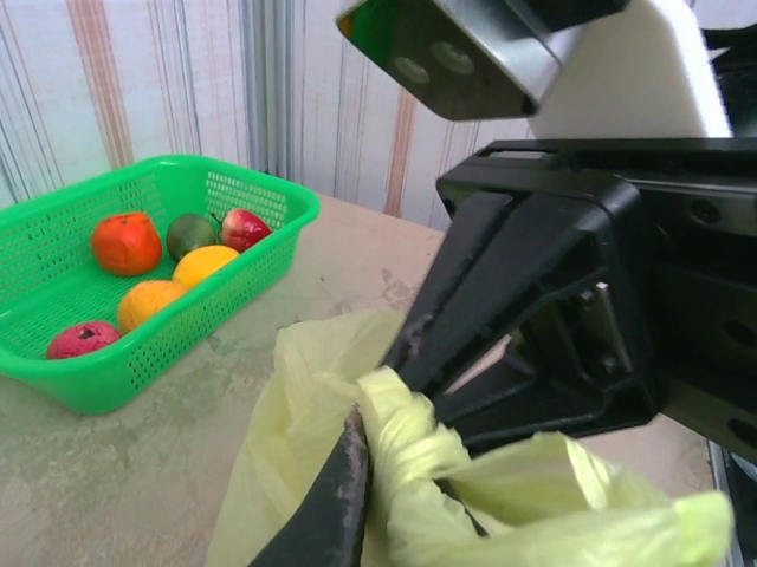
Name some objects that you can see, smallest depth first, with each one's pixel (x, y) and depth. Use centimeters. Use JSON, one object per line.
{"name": "pink round fruit", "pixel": [84, 338], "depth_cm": 38.7}
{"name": "yellow orange fruit", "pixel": [146, 299], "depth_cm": 43.0}
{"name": "yellow orange fruit", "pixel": [199, 264], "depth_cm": 49.6}
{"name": "green plastic basket", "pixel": [51, 280], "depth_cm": 52.0}
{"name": "orange tomato", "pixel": [128, 245], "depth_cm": 52.5}
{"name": "green avocado", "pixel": [188, 233], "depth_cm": 55.3}
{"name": "red apple", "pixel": [241, 229], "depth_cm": 58.5}

